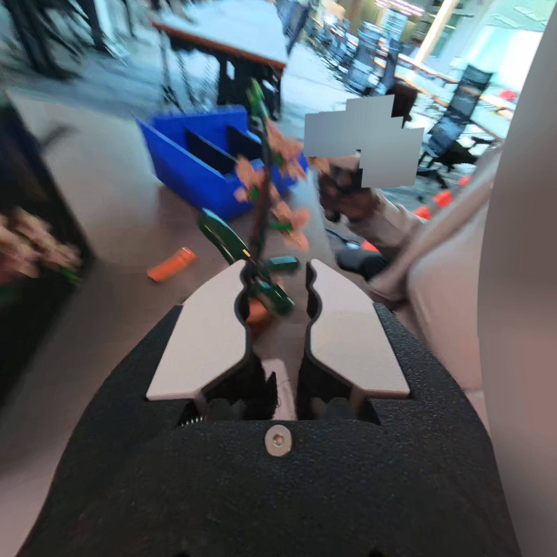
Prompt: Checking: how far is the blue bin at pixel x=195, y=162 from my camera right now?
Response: 362 millimetres

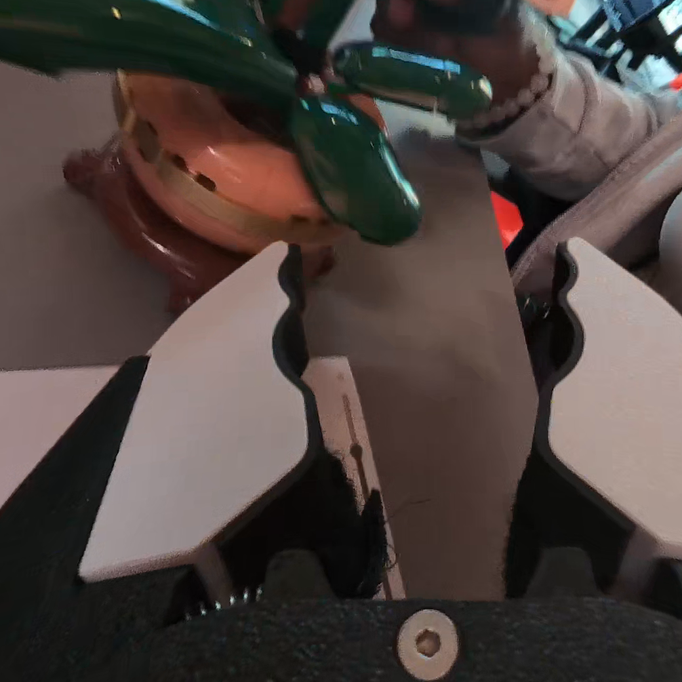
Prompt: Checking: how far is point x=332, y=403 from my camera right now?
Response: 202 millimetres

